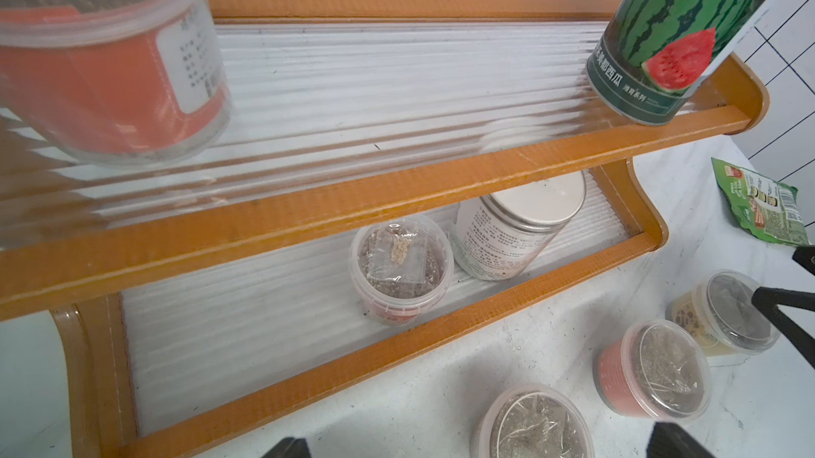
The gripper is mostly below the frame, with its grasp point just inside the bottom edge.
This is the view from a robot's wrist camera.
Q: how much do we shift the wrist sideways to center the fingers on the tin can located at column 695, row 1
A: Right by 0.124 metres
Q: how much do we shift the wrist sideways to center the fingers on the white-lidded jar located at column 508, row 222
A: Right by 0.036 metres
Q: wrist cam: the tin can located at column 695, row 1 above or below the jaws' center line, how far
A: Up by 0.120 metres
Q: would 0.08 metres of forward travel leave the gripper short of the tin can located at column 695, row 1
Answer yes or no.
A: Yes
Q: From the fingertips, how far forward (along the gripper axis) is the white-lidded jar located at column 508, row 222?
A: About 0.154 metres
